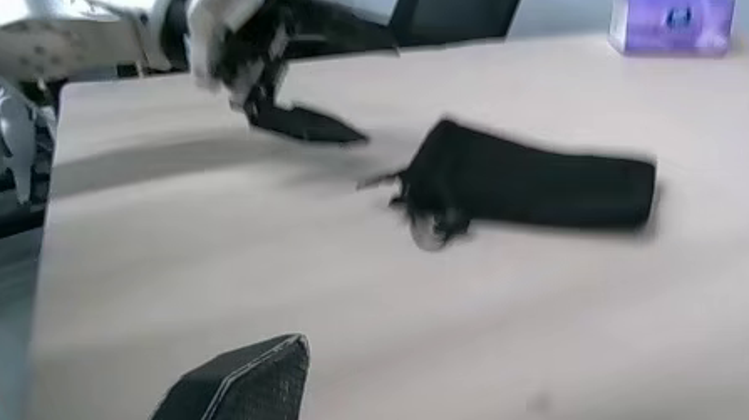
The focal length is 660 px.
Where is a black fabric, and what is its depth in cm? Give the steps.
Pixel: (466, 174)
Edge pixels: (400, 172), (645, 222)
Apparent span = √((645 − 400)² + (222 − 172)²) = 250 px
Real span ≈ 14.6 cm
Depth = focal length × real span ÷ apparent span = 660 × 14.6 ÷ 250 = 38.5 cm
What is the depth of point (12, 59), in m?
0.371
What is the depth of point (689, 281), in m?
0.326
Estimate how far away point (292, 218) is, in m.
0.378
